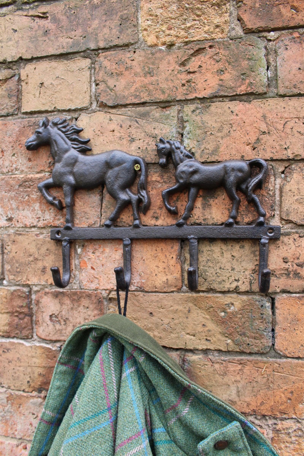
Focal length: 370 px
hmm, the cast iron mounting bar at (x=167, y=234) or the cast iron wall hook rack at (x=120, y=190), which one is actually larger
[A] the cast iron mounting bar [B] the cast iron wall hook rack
B
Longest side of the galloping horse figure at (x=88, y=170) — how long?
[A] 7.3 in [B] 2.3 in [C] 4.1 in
A
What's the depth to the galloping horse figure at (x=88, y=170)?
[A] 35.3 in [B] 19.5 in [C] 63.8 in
B
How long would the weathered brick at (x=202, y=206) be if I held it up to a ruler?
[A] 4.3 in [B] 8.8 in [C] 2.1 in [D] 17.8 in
B
